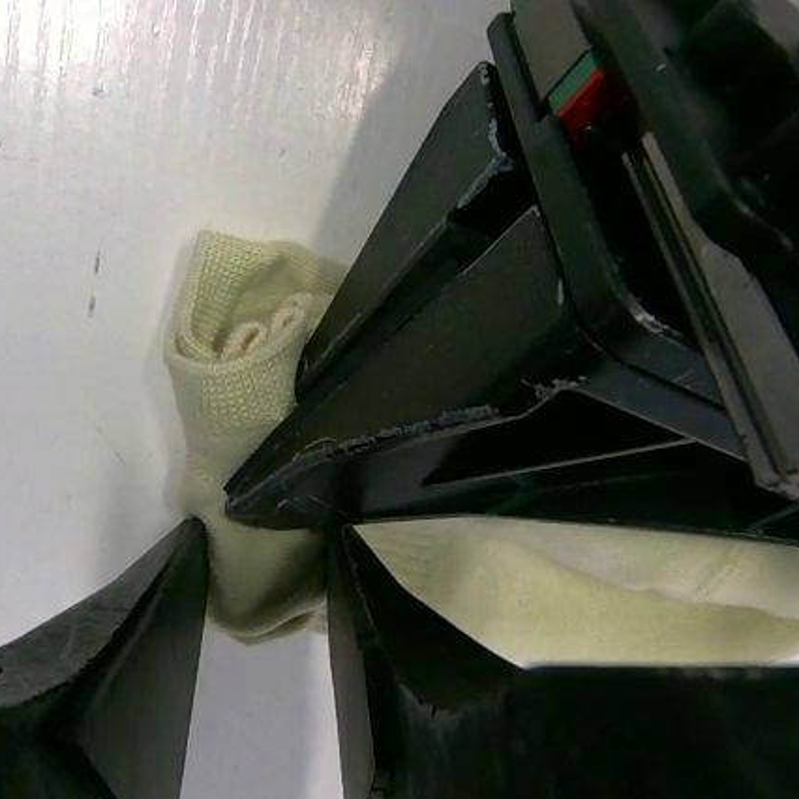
Q: lateral offset of the fabric located at (544, 591) from the end effector's fingertips.
2.3 in right, more or less.
